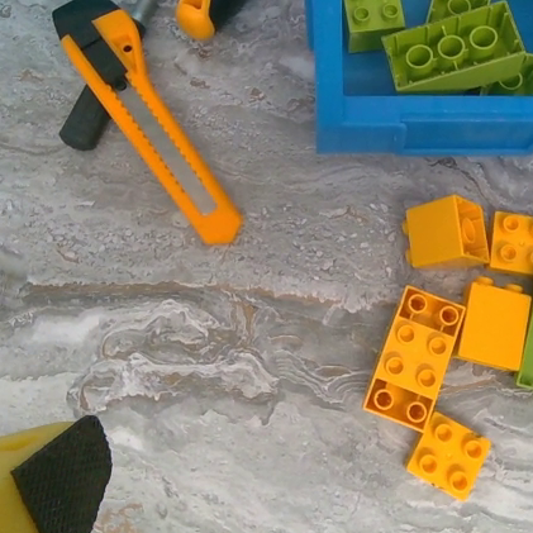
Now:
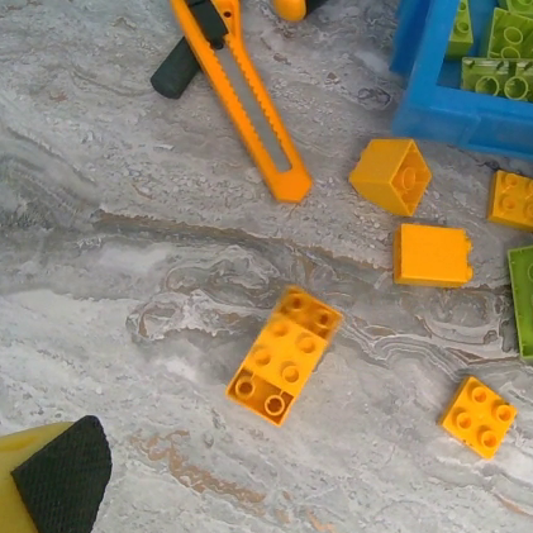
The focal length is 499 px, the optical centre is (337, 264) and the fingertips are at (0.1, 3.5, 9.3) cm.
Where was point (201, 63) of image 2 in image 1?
[106, 109]
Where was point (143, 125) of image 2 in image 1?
[62, 185]
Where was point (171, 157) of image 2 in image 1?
[94, 214]
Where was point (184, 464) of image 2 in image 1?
out of view
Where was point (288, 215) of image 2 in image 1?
[221, 258]
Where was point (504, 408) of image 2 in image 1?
[474, 443]
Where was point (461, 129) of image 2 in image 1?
[389, 139]
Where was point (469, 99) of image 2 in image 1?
[389, 105]
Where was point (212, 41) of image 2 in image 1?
[112, 82]
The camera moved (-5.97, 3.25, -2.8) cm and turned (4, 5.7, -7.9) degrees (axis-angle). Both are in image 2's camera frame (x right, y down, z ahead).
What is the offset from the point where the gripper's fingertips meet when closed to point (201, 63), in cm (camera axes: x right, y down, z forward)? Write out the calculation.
In image 1: (106, 109)
Lens distortion: small
Without the rotation = (106, 109) rotated by (-4, -5.7, 7.9) degrees = (71, 105)
Shift in x = 71 − 201 = -130 px
Pixels from centre = 71 − 337 = -266 px
Depth = (focal length × move right − pixels from centre × move ahead) ÷ shift = (499 × (-5.97) − (-266) × (-2.8)) ÷ (-130) = (-2979.03 − 744.8) ÷ (-130) = -3723.83 ÷ (-130) = 28.6 cm
Right of the camera = (x − centre x) × depth ÷ focal length = (201 − 337) × 28.6 ÷ 499 = -7.8 cm
Down from the camera = (y − centre y) × depth ÷ focal length = (63 − 264) × 28.6 ÷ 499 = -11.5 cm
Offset = (right, down, depth) − fingertips = (-7.8, -11.5, 28.6) − (0.1, 3.5, 9.3) = (-7.9, -15.0, 19.3) cm
If I closed now, would that point be between the fingertips? no
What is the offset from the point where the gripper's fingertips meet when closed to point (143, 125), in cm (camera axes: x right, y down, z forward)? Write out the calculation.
In image 1: (62, 185)
Lens distortion: small
Without the rotation = (62, 185) rotated by (-4, -5.7, 7.9) degrees = (9, 174)
Shift in x = 9 − 143 = -134 px
Pixels from centre = 9 − 337 = -328 px
Depth = (focal length × move right − pixels from centre × move ahead) ÷ shift = (499 × (-5.97) − (-328) × (-2.8)) ÷ (-134) = (-2979.03 − 918.4) ÷ (-134) = -3897.43 ÷ (-134) = 29.1 cm
Right of the camera = (x − centre x) × depth ÷ focal length = (143 − 337) × 29.1 ÷ 499 = -11.3 cm
Down from the camera = (y − centre y) × depth ÷ focal length = (125 − 264) × 29.1 ÷ 499 = -8.1 cm
Offset = (right, down, depth) − fingertips = (-11.3, -8.1, 29.1) − (0.1, 3.5, 9.3) = (-11.4, -11.6, 19.8) cm
If I closed now, would that point be between the fingertips? no
